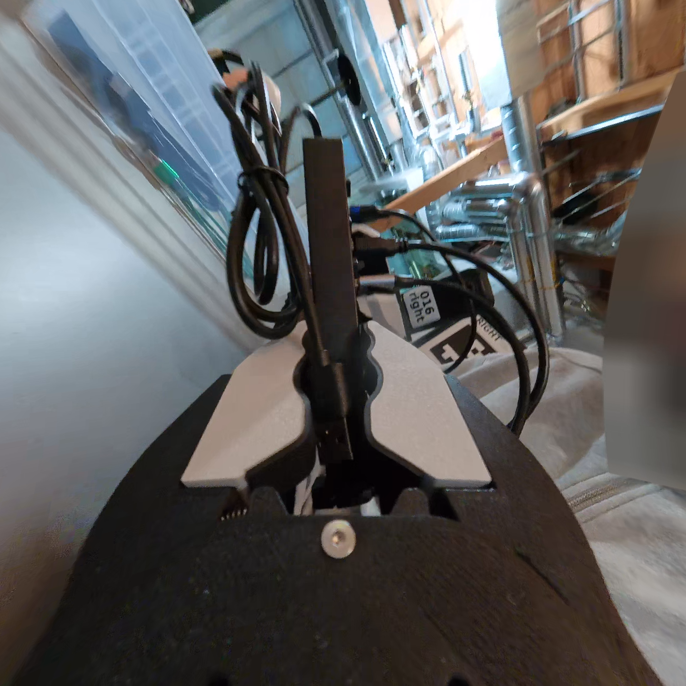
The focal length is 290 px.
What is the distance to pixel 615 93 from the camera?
6.884 ft

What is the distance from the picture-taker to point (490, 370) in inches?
14.41

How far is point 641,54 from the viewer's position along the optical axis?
78.32 inches

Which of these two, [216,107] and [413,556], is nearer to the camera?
[413,556]

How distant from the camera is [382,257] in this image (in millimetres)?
198

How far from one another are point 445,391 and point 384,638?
59mm

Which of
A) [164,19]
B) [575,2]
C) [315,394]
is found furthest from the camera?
[575,2]

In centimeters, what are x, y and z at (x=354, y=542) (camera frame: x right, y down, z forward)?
(0.2, 3.5, 5.0)

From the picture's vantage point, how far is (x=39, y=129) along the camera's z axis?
15.9 cm

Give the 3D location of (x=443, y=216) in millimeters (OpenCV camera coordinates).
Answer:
(1395, -1752, 3992)

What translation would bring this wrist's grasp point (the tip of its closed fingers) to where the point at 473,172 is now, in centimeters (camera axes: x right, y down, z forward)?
(125.5, -162.7, 261.0)

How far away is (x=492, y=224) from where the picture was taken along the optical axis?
10.685ft

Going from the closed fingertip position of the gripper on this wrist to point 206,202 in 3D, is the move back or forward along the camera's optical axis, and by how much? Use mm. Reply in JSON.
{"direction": "forward", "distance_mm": 168}

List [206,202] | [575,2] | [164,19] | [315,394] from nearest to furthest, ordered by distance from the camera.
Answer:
[315,394]
[164,19]
[206,202]
[575,2]

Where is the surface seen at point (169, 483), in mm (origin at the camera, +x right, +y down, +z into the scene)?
(-38, 31, 63)

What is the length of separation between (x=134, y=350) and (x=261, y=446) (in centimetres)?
10.6

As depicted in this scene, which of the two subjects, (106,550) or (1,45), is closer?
(106,550)

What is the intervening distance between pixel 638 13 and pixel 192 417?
137.20 inches

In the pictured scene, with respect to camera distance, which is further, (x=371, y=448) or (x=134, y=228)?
(x=134, y=228)

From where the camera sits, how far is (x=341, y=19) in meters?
3.96

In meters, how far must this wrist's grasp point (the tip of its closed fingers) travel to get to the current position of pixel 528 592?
0.12

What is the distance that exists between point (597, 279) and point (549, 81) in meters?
1.83

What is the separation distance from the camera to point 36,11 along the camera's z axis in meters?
0.20

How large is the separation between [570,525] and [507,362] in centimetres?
34.8

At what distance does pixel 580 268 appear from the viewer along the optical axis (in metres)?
2.84

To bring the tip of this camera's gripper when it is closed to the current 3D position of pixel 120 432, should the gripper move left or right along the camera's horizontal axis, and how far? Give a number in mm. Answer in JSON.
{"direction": "left", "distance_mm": 82}

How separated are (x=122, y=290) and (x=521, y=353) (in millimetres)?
226
